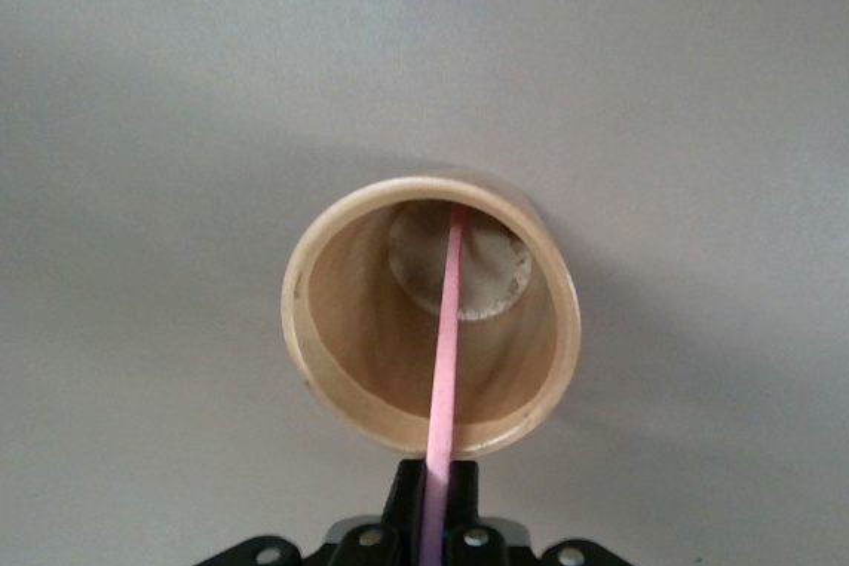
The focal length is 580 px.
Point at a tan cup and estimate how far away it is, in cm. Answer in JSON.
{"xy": [367, 266], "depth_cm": 22.0}
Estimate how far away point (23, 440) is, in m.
0.31
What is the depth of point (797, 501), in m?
0.30
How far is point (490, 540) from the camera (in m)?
0.12
